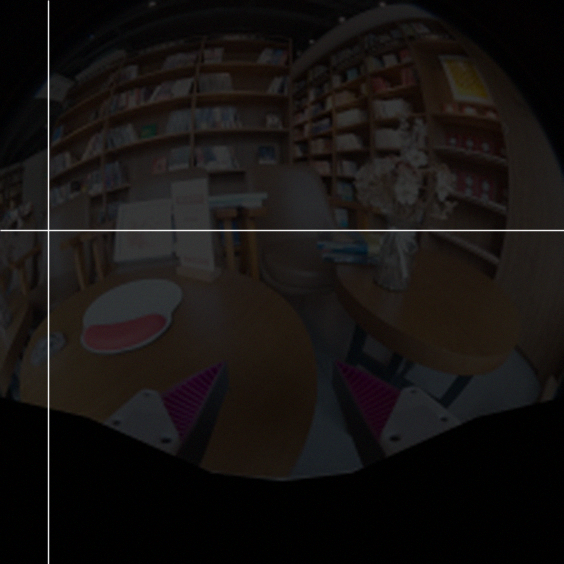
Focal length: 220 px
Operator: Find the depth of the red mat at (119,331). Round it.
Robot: Somewhere near 0.27 m.
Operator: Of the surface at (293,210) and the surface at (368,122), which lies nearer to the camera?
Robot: The surface at (293,210), by the look of it.
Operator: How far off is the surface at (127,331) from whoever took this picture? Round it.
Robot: The surface at (127,331) sits about 0.27 m away.
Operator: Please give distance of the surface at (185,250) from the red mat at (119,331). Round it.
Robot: Looks like 0.26 m.
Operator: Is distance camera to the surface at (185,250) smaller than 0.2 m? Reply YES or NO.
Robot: NO
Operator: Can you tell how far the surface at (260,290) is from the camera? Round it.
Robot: 0.44 m from the camera.
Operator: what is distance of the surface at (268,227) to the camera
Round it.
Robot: It's roughly 1.07 m from the lens.
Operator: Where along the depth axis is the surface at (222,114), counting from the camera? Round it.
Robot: 1.44 m, roughly.
